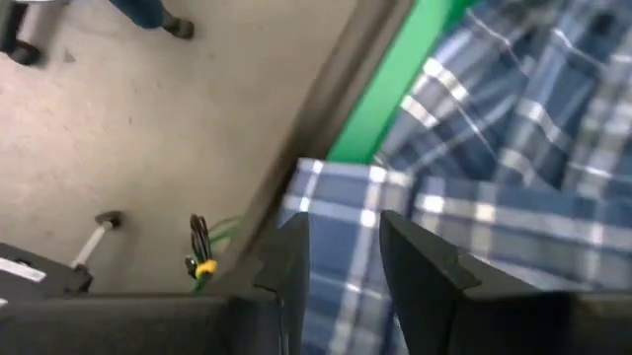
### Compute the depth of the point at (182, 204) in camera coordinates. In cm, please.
Around 97.5 cm.

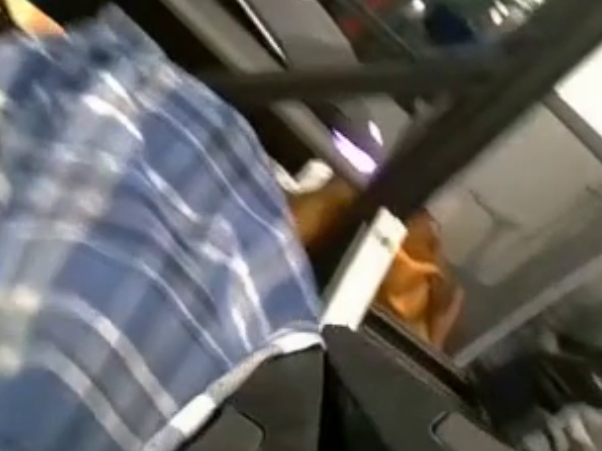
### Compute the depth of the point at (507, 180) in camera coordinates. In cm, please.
Around 218.2 cm.

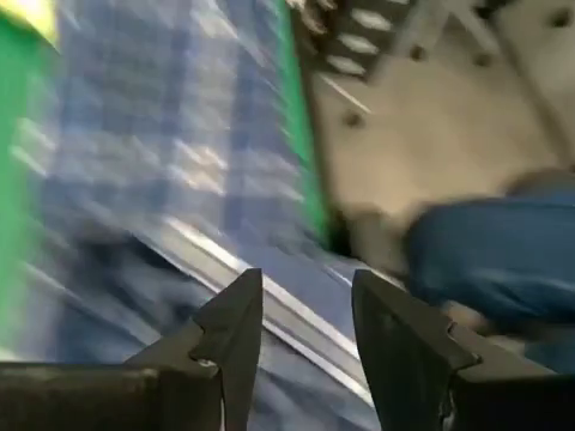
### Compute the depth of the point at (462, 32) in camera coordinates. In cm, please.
Around 217.3 cm.

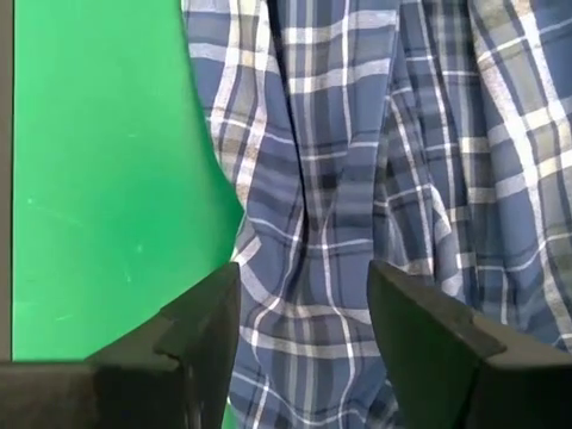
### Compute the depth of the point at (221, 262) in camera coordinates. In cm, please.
Around 18.5 cm.

